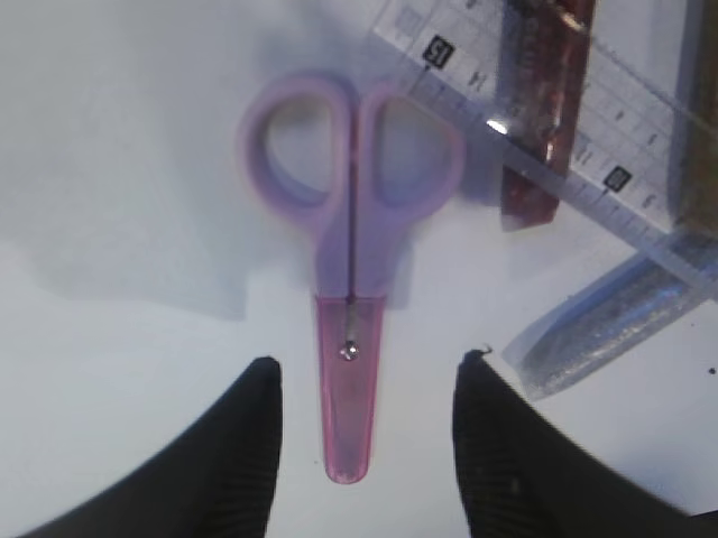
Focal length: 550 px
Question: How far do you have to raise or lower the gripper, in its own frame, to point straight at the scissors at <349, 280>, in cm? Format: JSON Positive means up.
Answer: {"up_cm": 1.5}

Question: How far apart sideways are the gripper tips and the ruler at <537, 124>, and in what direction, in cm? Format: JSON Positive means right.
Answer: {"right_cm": 3.6}

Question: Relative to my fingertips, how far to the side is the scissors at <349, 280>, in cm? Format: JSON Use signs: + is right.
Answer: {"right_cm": -0.5}

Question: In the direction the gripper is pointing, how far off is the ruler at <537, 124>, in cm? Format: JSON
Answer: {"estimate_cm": 1.9}

